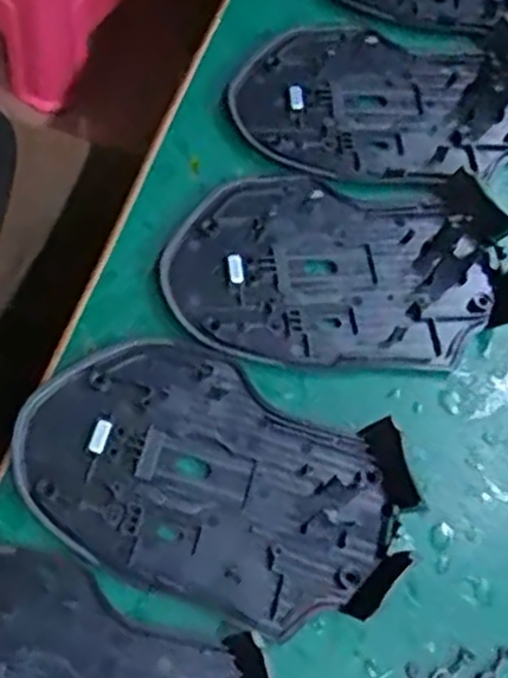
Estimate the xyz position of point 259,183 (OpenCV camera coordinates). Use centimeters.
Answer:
(0.1, -5.6, 28.7)

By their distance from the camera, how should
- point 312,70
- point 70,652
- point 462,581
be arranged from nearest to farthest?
point 70,652 < point 462,581 < point 312,70

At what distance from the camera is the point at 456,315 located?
276mm

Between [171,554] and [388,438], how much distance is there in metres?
0.07

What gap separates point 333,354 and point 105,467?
0.08 meters

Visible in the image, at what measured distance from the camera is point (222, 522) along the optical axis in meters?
0.23

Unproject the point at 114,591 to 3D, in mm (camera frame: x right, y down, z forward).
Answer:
(-40, 72, 221)

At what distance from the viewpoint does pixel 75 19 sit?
110.0cm

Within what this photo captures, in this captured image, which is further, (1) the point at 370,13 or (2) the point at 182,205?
(1) the point at 370,13

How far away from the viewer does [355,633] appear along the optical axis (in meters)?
0.23

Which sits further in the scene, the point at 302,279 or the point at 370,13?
the point at 370,13

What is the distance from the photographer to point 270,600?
22.8cm

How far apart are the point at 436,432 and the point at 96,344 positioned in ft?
0.37

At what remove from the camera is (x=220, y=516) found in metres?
0.23

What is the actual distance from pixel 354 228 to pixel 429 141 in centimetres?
5.1

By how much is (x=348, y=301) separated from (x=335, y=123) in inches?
2.95

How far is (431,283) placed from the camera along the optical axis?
0.916 feet

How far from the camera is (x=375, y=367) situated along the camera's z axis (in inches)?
10.48

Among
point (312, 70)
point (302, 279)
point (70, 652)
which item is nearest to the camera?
point (70, 652)

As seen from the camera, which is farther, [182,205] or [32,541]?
[182,205]

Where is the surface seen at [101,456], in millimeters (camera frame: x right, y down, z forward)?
(-47, 36, 235)

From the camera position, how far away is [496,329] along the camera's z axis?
0.906 feet

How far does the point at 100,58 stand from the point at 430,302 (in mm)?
1241
